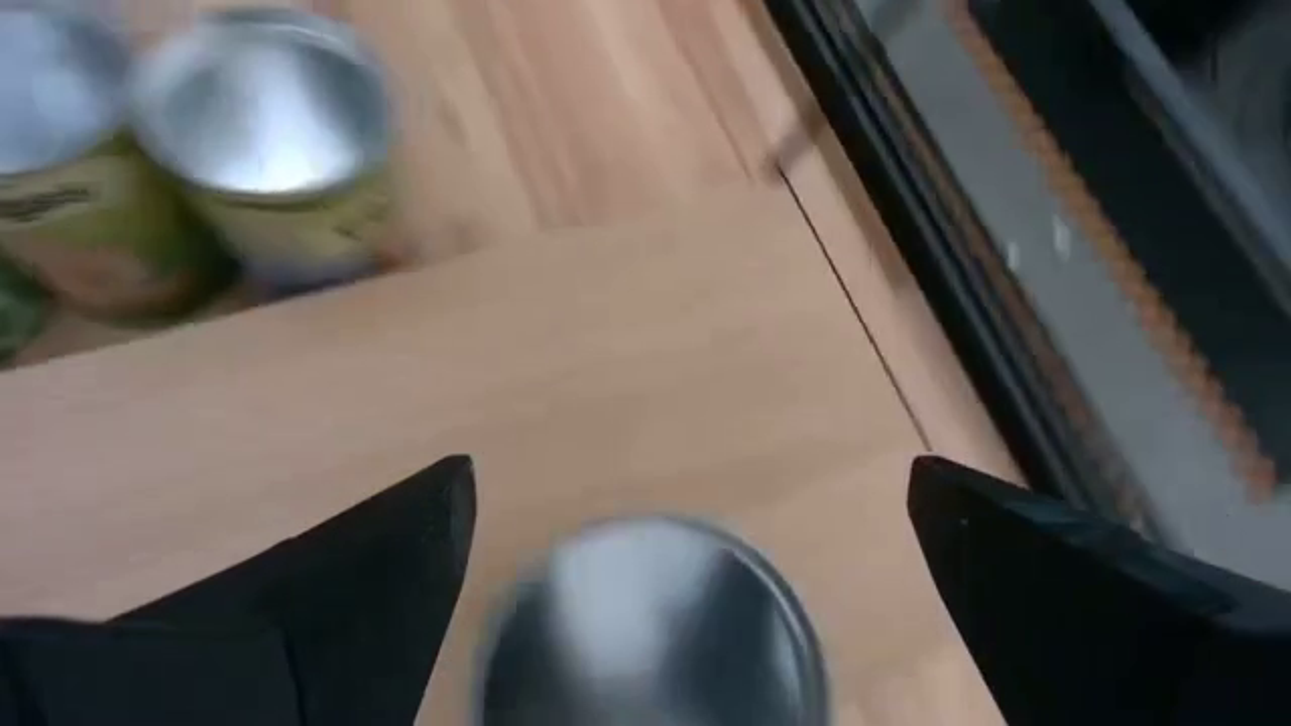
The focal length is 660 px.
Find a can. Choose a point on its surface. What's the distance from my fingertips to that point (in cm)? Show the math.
Where the fingertips would meet: pixel (703, 476), depth ~ 10.9 cm
Can: pixel (257, 93), depth ~ 18.8 cm
Forward = object depth - fingertip depth = 18.8 - 10.9 = 7.9 cm
Right of the fingertips ~ -12.1 cm
Down from the fingertips ~ -9.7 cm
Total distance = sqrt(forward**2 + right**2 + down**2) = sqrt(7.9**2 + (-12.1)**2 + (-9.7)**2) = 17.4 cm
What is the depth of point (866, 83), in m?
0.362
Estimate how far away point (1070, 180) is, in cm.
164.1
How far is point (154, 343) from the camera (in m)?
0.209
